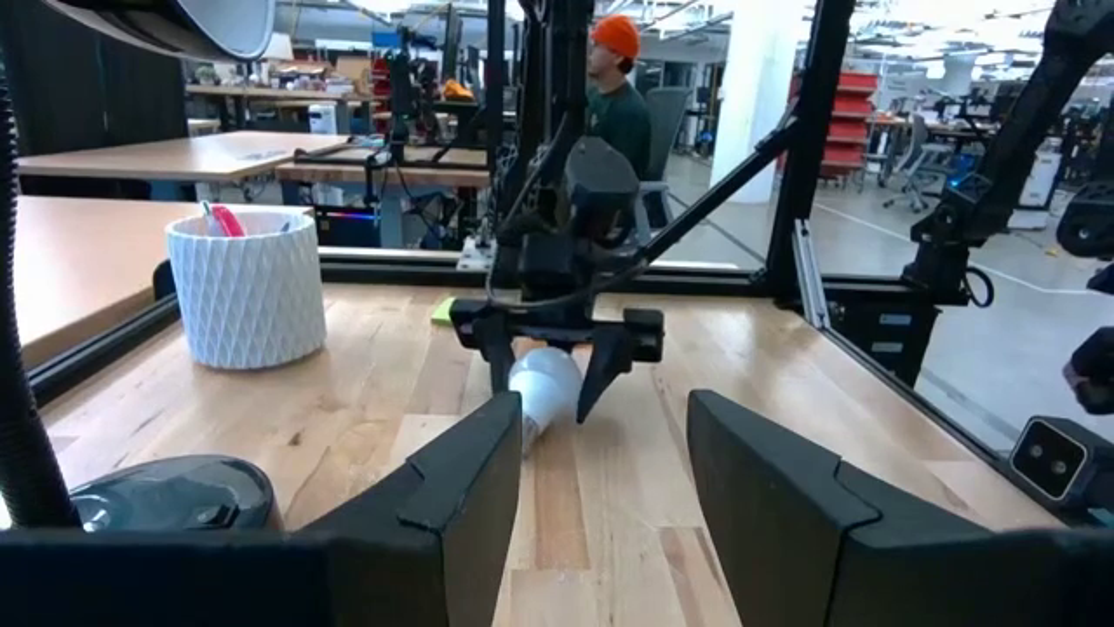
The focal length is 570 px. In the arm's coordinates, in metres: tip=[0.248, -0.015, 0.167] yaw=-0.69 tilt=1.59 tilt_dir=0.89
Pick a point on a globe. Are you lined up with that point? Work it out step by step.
Globe: pixel (545, 385)
Where the gripper would land if lowered straight down: below the image
Error right in the image ≈ -0.018 m
Error up in the image ≈ 0.284 m
Image right, in the arm's axes = (cos(yaw), sin(yaw)) = (cos(-0.69), sin(-0.69)) = (0.771, -0.637)
Image up, in the arm's axes = (-sin(yaw), cos(yaw)) = (0.637, 0.771)
Move = error right × image right + error up × image up = -0.018 × (0.771, -0.637) + 0.284 × (0.637, 0.771) = (0.167, 0.230) m
New position = tip + move = (0.248, -0.015) + (0.167, 0.230) = (0.415, 0.215) m
Distance to move = √(0.167² + 0.230²) = 0.284 m
Lined up (within 0.02 m)? 0.284 ≥ 0.02, so no
